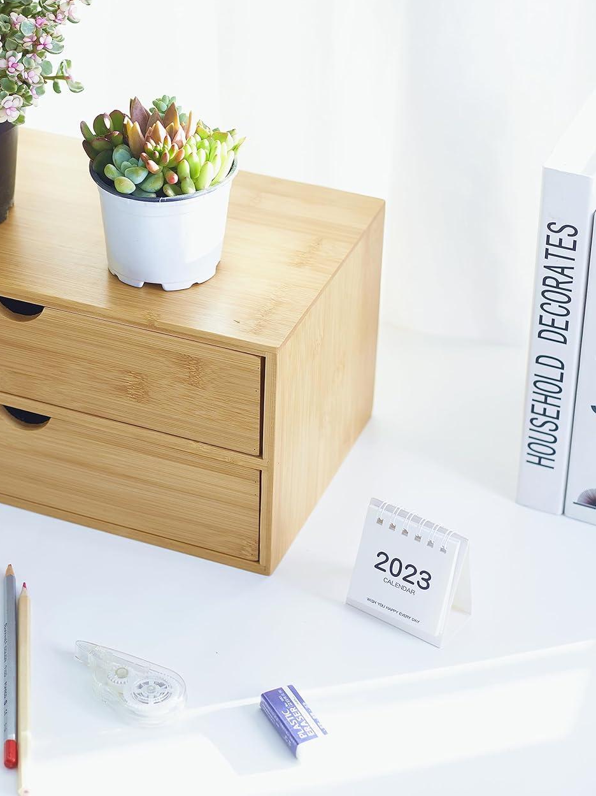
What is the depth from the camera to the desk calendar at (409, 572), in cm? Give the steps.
Opposite edges: (357, 549), (470, 602)
True span parallel to the image plane ≈ 7.3 cm
Apparent span = √((470 - 357)² + (602 - 549)²) = 125 px
Focal length ≈ 2190 px
Depth = focal length × true span / apparent span = 2190 × 7.3 / 125 = 127.9 cm
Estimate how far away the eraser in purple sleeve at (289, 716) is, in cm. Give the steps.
Opposite edges: (271, 690), (309, 743)
True span parallel to the image plane ≈ 3.6 cm
Apparent span = √((309 - 271)² + (743 - 690)²) = 65 px
Depth = focal length × true span / apparent span = 2190 × 3.6 / 65 = 121.3 cm
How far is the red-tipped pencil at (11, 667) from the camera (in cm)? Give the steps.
Opposite edges: (11, 565), (9, 768)
True span parallel to the image plane ≈ 11.6 cm
Apparent span = √((11 - 9)² + (768 - 565)²) = 203 px
Depth = focal length × true span / apparent span = 2190 × 11.6 / 203 = 125.1 cm
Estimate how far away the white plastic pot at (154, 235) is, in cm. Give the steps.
Opposite edges: (89, 170), (237, 170)
True span parallel to the image plane ≈ 8.7 cm
Apparent span = 237 - 89 = 148 px
Depth = focal length × true span / apparent span = 2190 × 8.7 / 148 = 128.7 cm
